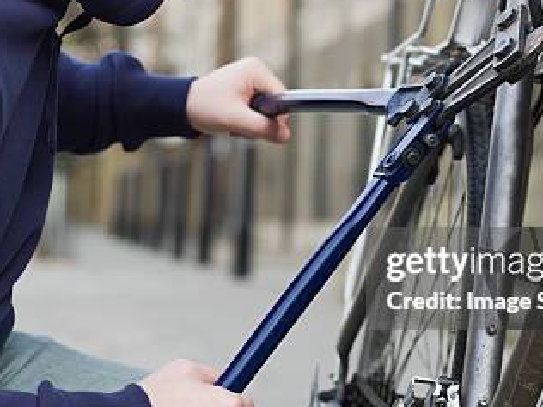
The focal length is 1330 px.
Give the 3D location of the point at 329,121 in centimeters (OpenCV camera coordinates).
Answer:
(86, -123, 1981)

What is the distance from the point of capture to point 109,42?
20724 mm

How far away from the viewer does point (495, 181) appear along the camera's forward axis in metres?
1.72

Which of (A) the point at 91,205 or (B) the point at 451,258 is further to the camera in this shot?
(A) the point at 91,205

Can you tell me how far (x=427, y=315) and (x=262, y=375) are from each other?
3200mm

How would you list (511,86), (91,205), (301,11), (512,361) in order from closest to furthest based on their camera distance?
1. (512,361)
2. (511,86)
3. (301,11)
4. (91,205)

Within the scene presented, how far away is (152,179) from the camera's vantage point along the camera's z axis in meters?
25.9

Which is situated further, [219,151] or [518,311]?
[219,151]

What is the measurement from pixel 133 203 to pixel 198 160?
6904 mm

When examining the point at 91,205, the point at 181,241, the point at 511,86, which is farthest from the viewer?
the point at 91,205

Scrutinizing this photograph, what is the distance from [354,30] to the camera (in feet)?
63.3

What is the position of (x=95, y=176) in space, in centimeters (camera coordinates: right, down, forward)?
(-701, -110, 5303)

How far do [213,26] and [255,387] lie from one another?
27.5m

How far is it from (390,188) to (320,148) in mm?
18786

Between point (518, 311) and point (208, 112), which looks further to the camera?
point (208, 112)

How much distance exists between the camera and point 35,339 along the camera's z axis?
6.49ft

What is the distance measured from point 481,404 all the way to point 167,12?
34.4 meters

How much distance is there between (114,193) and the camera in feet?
130

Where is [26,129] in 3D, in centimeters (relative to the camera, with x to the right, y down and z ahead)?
(-28, -8, 150)

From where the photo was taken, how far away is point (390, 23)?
13116mm

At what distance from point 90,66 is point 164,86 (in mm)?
128

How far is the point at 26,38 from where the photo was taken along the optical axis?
1.42 metres

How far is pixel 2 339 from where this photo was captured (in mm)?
1844
